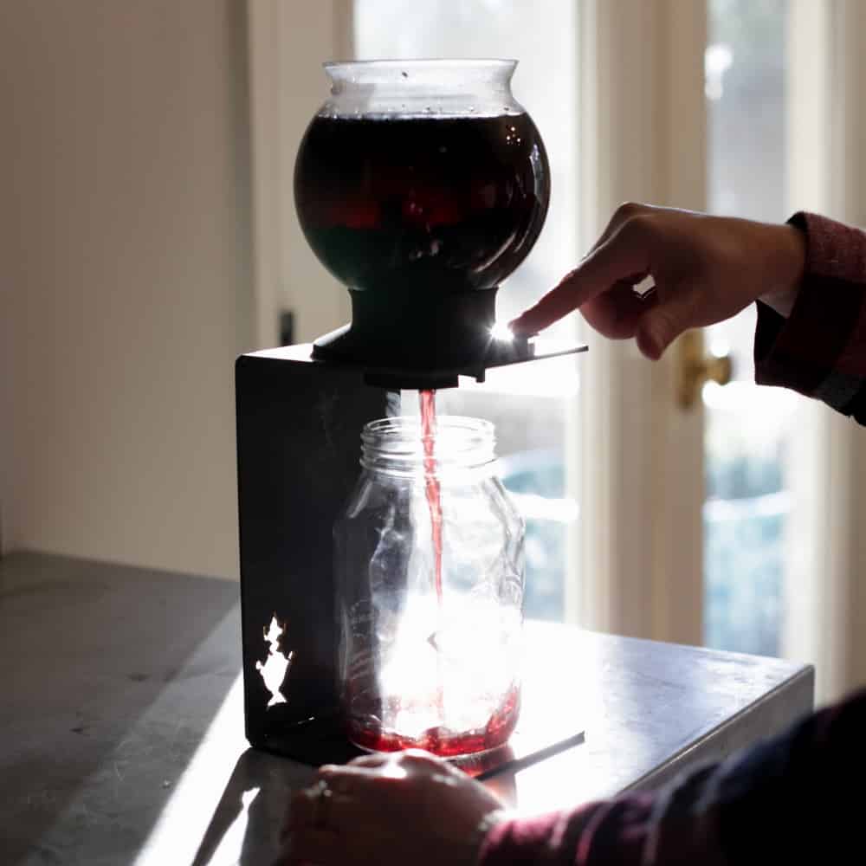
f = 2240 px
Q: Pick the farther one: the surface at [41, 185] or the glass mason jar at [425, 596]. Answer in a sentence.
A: Between the surface at [41, 185] and the glass mason jar at [425, 596], the greater distance from the camera belongs to the surface at [41, 185].
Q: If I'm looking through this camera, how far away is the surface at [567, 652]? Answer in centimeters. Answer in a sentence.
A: From the lens, the surface at [567, 652] is about 130.7 centimeters away.
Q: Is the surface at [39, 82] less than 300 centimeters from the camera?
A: yep
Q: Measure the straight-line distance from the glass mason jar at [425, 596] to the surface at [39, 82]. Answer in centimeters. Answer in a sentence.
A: From the glass mason jar at [425, 596] to the surface at [39, 82] it is 56.8 centimeters.
